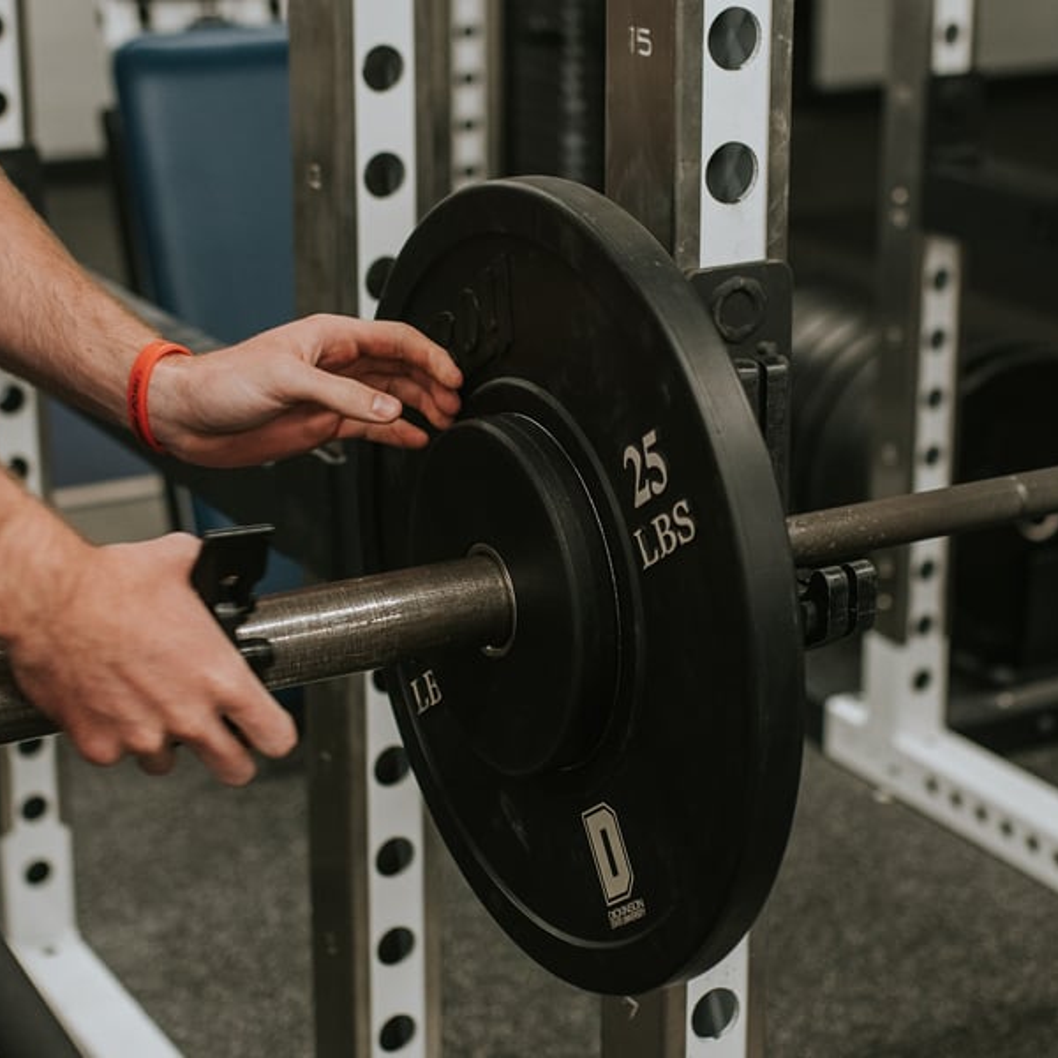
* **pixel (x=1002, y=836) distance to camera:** 3.38 metres
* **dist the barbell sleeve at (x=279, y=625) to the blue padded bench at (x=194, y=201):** 1.95 metres
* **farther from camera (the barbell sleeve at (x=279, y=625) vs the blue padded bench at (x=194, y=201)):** the blue padded bench
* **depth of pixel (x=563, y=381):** 1.68 metres
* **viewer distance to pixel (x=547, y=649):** 1.70 metres
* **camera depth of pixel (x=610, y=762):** 1.71 metres
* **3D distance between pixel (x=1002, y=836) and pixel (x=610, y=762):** 1.72 metres
